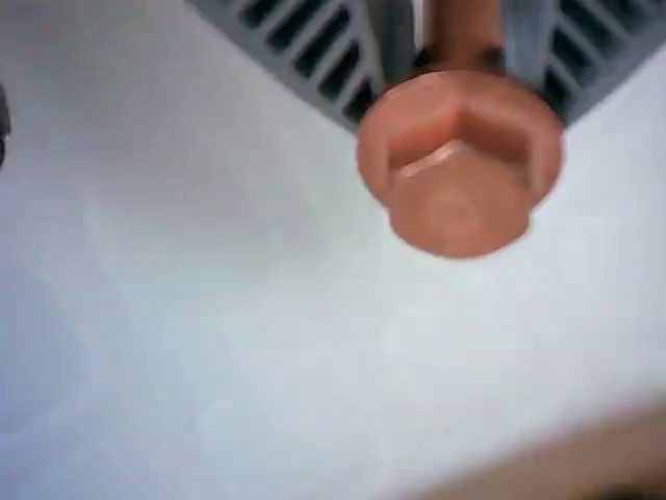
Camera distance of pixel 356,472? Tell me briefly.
The camera sees pixel 356,472 at a depth of 11.6 inches.
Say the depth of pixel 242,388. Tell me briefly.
Pixel 242,388 has a depth from the camera of 11.9 inches.
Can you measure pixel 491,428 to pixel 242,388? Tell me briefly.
distance from pixel 491,428 to pixel 242,388 is roughly 6.2 inches
